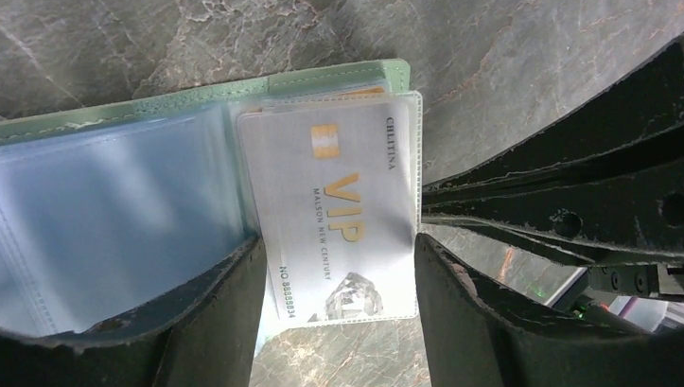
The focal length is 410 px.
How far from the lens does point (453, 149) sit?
8.07 inches

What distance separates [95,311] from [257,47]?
9.5cm

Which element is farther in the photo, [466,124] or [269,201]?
[466,124]

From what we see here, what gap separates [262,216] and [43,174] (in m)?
0.06

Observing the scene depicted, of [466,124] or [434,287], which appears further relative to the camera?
[466,124]

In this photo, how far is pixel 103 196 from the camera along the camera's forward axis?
115 millimetres

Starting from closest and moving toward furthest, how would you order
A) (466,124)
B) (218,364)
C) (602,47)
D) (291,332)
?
(218,364) < (291,332) < (466,124) < (602,47)

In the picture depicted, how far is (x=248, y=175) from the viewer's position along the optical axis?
0.14 metres

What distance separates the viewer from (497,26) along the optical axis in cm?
19.7

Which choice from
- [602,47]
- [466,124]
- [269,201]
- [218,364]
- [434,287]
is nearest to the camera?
[218,364]

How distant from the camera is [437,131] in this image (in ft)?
0.64

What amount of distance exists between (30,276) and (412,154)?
0.12 meters

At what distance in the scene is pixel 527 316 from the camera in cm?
7.6

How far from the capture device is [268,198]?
5.47 inches

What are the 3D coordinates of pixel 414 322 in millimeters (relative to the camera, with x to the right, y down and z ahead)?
(41, 73, 231)

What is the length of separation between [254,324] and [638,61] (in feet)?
1.10

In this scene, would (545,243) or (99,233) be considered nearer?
(99,233)

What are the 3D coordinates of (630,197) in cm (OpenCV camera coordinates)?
(7.3, 0.1, 10.2)

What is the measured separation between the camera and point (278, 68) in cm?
13.8

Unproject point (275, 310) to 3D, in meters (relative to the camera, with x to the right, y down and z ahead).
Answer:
(-0.026, 0.046, 0.159)

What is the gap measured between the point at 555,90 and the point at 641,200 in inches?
6.68

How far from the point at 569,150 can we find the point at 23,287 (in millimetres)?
160

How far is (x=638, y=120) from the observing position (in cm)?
10.1
